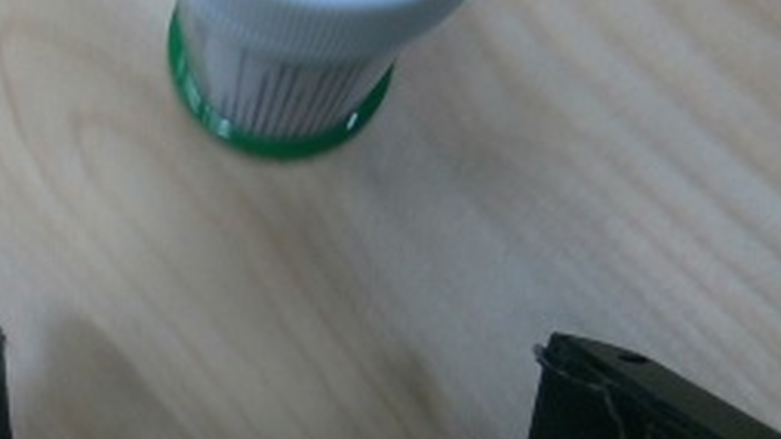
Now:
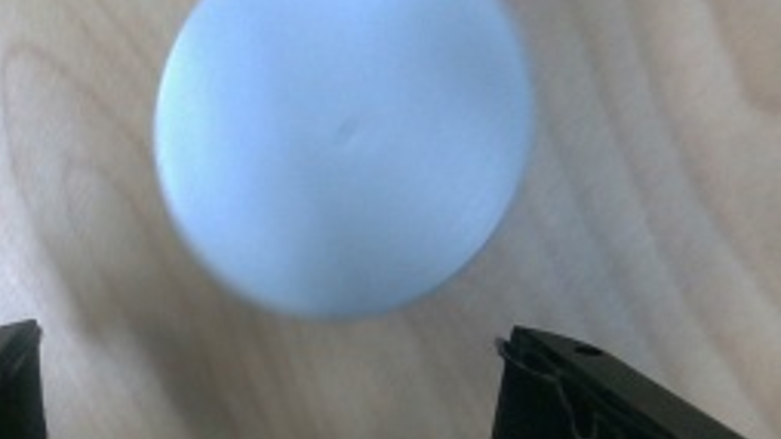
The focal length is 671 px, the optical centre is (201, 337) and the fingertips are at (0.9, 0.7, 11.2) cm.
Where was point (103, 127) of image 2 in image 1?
[107, 79]
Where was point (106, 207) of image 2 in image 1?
[126, 158]
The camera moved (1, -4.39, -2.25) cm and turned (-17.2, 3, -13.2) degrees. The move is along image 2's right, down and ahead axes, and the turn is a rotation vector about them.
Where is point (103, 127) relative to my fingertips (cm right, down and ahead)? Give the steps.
Same point in image 1: (107, 79)
Lens distortion: small
With the camera's turn undone = (107, 79) rotated by (17.2, -3, 13.2) degrees = (150, -217)
Parallax in y = -217 - 127 = -344 px
Pixels from centre = -217 - 337 = -554 px
Depth = (focal length * move down - pixels from centre * move ahead) / parallax = (671 * (-4.39) - (-554) * (-2.25)) / (-344) = (-2945.69 - 1246.5) / (-344) = -4192.19 / (-344) = 12.2 cm
Right of the camera = (x - centre x) * depth / focal length = (103 - 201) * 12.2 / 671 = -1.8 cm
Down from the camera = (y - centre y) * depth / focal length = (127 - 337) * 12.2 / 671 = -3.8 cm
From the fingertips = (right, down, depth) - fingertips = (-1.8, -3.8, 12.2) - (0.9, 0.7, 11.2) = (-2.7, -4.5, 1.0) cm
Between the fingers? no
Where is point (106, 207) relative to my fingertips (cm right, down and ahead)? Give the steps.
Same point in image 1: (126, 158)
Lens distortion: small
With the camera's turn undone = (126, 158) rotated by (17.2, -3, 13.2) degrees = (152, -104)
Parallax in y = -104 - 207 = -311 px
Pixels from centre = -104 - 337 = -441 px
Depth = (focal length * move down - pixels from centre * move ahead) / parallax = (671 * (-4.39) - (-441) * (-2.25)) / (-311) = (-2945.69 - 992.25) / (-311) = -3937.94 / (-311) = 12.7 cm
Right of the camera = (x - centre x) * depth / focal length = (106 - 201) * 12.7 / 671 = -1.8 cm
Down from the camera = (y - centre y) * depth / focal length = (207 - 337) * 12.7 / 671 = -2.5 cm
From the fingertips = (right, down, depth) - fingertips = (-1.8, -2.5, 12.7) - (0.9, 0.7, 11.2) = (-2.7, -3.2, 1.5) cm
Between the fingers? no
